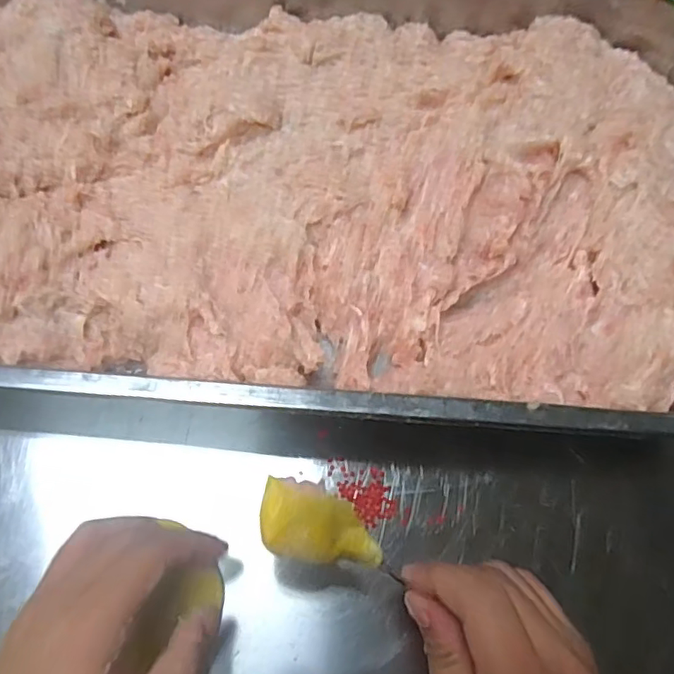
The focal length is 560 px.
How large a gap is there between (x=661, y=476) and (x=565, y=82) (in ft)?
3.41

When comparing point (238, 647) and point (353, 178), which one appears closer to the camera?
point (238, 647)

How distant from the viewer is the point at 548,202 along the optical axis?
0.37 meters

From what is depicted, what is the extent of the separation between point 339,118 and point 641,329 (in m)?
0.23

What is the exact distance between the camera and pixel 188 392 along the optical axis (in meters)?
0.28

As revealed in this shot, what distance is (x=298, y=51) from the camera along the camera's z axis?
0.39 meters

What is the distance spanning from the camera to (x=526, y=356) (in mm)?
333

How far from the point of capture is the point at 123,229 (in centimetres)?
34.0

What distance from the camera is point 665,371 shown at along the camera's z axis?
0.34 m

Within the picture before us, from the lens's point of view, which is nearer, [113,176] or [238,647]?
[238,647]

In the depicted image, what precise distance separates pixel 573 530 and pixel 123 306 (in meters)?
0.29

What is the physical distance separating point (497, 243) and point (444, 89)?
4.58 inches

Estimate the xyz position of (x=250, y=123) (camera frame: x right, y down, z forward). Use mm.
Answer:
(-57, -135, 365)

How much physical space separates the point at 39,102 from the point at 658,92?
1.305 ft

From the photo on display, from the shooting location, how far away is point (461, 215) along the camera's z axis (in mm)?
364

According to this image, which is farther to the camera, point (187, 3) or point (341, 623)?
point (187, 3)

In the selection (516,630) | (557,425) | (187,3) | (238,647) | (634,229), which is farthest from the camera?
(187,3)

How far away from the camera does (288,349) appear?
0.33m

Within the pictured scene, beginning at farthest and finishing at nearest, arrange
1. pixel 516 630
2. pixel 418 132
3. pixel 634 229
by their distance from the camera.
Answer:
pixel 418 132
pixel 634 229
pixel 516 630

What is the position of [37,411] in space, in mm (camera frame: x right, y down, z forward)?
(-185, 46, 329)

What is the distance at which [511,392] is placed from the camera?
32.6 cm

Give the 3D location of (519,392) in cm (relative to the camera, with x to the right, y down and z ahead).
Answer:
(10.1, 3.2, 32.6)
